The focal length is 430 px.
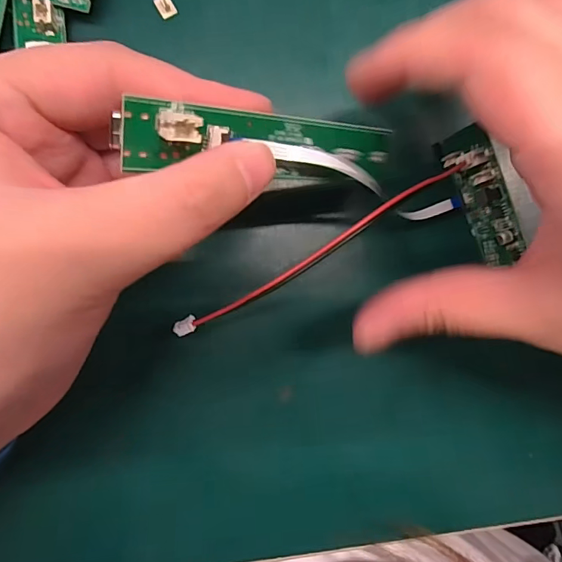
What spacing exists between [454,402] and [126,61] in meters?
0.172

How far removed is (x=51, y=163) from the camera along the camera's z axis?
109 mm

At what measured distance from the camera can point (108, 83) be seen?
0.339 ft

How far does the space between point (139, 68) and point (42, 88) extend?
0.023m

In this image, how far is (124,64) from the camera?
107 mm

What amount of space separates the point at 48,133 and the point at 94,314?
44 millimetres

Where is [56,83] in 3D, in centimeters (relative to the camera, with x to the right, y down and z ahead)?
(-5.1, -4.5, 9.9)

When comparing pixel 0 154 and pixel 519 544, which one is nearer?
pixel 0 154

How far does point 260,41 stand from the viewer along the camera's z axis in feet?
0.569

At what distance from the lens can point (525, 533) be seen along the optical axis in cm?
36.9

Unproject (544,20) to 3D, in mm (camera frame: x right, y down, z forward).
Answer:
(66, -65, 107)

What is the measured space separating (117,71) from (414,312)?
4.06 inches

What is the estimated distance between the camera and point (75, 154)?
0.374 ft

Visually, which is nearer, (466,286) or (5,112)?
(5,112)

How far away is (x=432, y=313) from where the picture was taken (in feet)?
0.423

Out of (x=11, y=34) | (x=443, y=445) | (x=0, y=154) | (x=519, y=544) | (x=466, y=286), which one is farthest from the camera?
(x=519, y=544)

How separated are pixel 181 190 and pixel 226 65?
100 mm

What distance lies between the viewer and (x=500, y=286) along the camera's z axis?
0.122m

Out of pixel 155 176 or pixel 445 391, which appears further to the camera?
pixel 445 391

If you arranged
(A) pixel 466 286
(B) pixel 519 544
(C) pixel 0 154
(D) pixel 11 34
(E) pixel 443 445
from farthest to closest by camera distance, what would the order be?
(B) pixel 519 544 → (E) pixel 443 445 → (D) pixel 11 34 → (A) pixel 466 286 → (C) pixel 0 154

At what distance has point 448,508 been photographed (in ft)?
0.607

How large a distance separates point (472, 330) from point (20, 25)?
0.186 meters

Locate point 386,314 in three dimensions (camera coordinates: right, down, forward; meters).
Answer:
(0.032, 0.010, 0.131)
